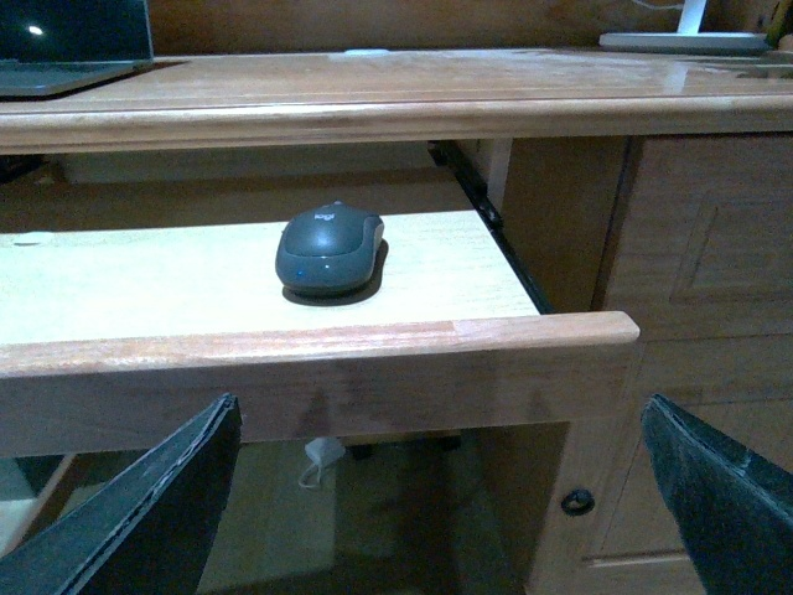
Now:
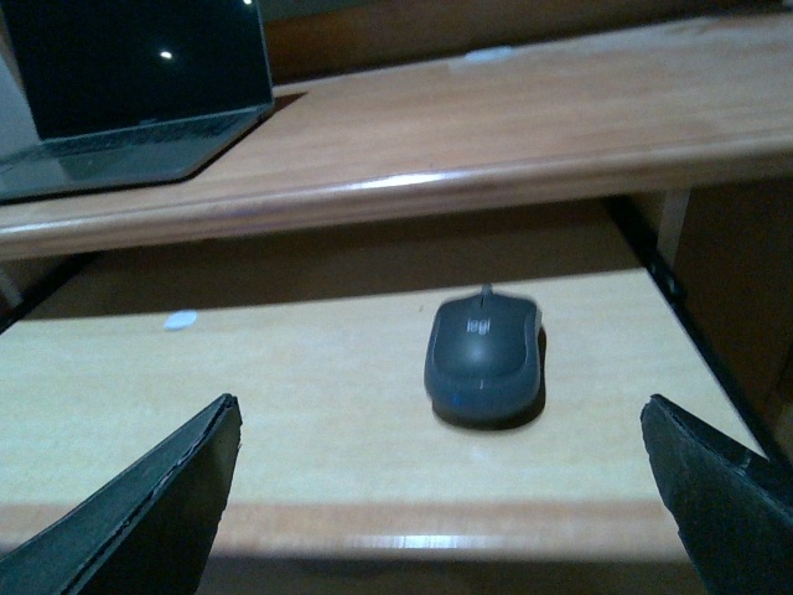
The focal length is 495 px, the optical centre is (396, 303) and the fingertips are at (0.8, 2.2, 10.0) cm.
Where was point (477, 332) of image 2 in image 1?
[322, 220]
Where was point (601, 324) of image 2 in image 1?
[433, 241]
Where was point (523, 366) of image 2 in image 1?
[359, 248]
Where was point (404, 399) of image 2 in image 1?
[258, 288]
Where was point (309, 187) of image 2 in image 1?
[178, 109]
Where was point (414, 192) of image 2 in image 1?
[278, 120]
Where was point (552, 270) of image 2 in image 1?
[400, 209]
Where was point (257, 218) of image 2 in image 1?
[124, 135]
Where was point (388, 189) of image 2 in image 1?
[254, 115]
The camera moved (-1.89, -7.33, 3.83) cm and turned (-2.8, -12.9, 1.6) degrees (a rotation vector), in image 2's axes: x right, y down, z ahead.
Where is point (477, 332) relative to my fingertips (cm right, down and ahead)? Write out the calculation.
In image 1: (322, 220)
Lens distortion: small
Corrected for the turn = (322, 220) rotated by (2.8, 12.9, -1.6) degrees = (431, 196)
Parallax in y = 196 - 332 = -136 px
Pixels from centre = 196 - 303 = -107 px
Depth = (focal length · move down - pixels from centre · move ahead) / parallax = (495 · (-7.33) - (-107) · 3.83) / (-136) = (-3628.35 - (-409.81)) / (-136) = -3218.54 / (-136) = 23.7 cm
Right of the camera = (x - centre x) · depth / focal length = (477 - 396) · 23.7 / 495 = 3.9 cm
Down from the camera = (y - centre y) · depth / focal length = (332 - 303) · 23.7 / 495 = 1.4 cm
From the fingertips = (right, down, depth) - fingertips = (3.9, 1.4, 23.7) - (0.8, 2.2, 10.0) = (3.1, -0.8, 13.7) cm
Would closing now pinch that exact spot? no
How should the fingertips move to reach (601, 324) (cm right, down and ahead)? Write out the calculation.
In image 1: (433, 241)
Lens distortion: small
Corrected for the turn = (433, 241) rotated by (2.8, 12.9, -1.6) degrees = (548, 210)
Parallax in y = 210 - 324 = -114 px
Pixels from centre = 210 - 303 = -93 px
Depth = (focal length · move down - pixels from centre · move ahead) / parallax = (495 · (-7.33) - (-93) · 3.83) / (-114) = (-3628.35 - (-356.19)) / (-114) = -3272.16 / (-114) = 28.7 cm
Right of the camera = (x - centre x) · depth / focal length = (601 - 396) · 28.7 / 495 = 11.9 cm
Down from the camera = (y - centre y) · depth / focal length = (324 - 303) · 28.7 / 495 = 1.2 cm
From the fingertips = (right, down, depth) - fingertips = (11.9, 1.2, 28.7) - (0.8, 2.2, 10.0) = (11.1, -1.0, 18.7) cm
Would closing now pinch that exact spot? no
